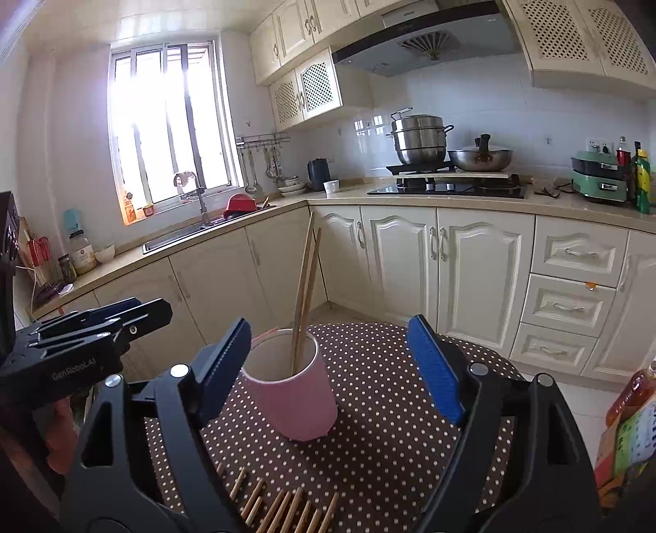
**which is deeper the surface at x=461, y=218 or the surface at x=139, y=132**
surface at x=139, y=132

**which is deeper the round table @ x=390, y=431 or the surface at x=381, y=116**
surface at x=381, y=116

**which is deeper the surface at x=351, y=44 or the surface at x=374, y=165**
surface at x=374, y=165

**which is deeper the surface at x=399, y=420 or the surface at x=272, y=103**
surface at x=272, y=103

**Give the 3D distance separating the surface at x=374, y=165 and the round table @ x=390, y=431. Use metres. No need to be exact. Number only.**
1.78

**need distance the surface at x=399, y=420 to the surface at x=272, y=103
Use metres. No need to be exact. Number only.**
2.22

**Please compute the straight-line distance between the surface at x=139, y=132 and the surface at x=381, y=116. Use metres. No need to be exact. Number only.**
1.72

